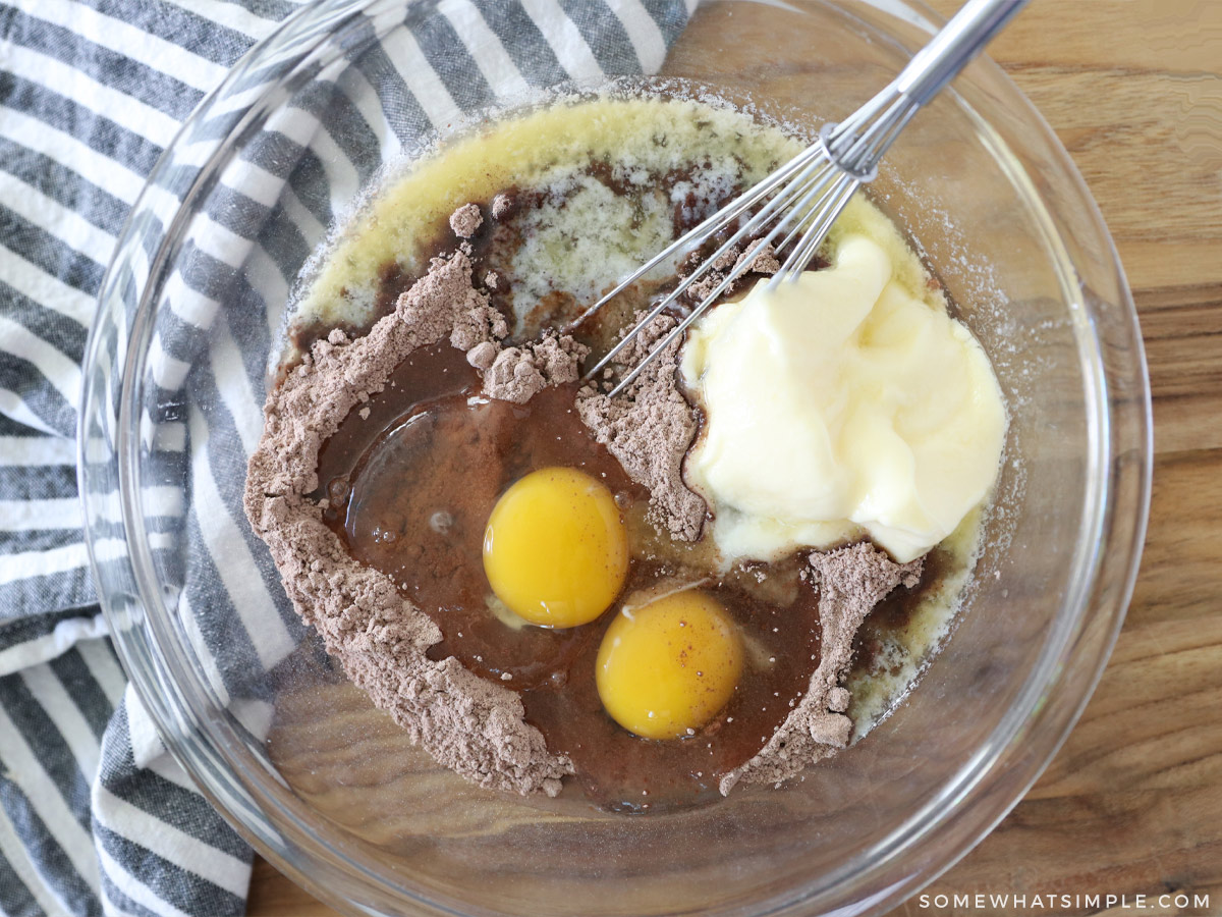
<question>Any idea how far the raw egg at (556,548) is from the white creamy dollop at (839,415), in m?</question>
<answer>0.080 meters.</answer>
<question>Camera-to-white creamy dollop at (839,415) range, in m?</question>
<answer>0.311 meters.</answer>
<question>Report the depth value at the raw egg at (556,548). (in m)</question>
<answer>0.323 meters.</answer>
<question>So how far away from us is point (100,29) in this picture, in m?</question>
<answer>0.342 meters.</answer>
<question>Let me check the distance from point (1111,444) to point (100,29). (in m)</question>
<answer>0.293 meters.</answer>
